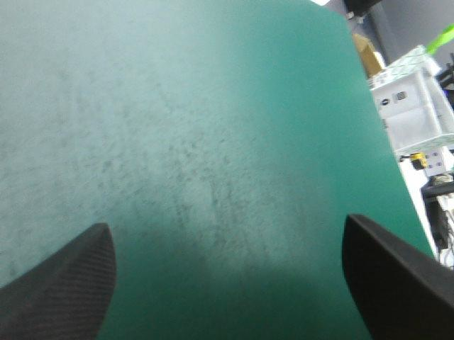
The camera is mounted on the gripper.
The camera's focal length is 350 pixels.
**Question:** How far do I shift left or right to line up with the teal-green cover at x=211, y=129? Report lengths in mm.
**Answer:** left by 14

**Question:** Forward gap along the gripper's pointing direction between gripper tips and the teal-green cover? Report lengths in mm. Just the number.
**Answer:** 292

